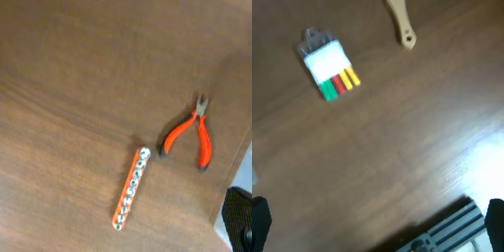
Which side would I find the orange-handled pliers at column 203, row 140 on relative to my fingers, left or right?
right
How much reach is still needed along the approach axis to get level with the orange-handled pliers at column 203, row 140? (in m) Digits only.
0.244
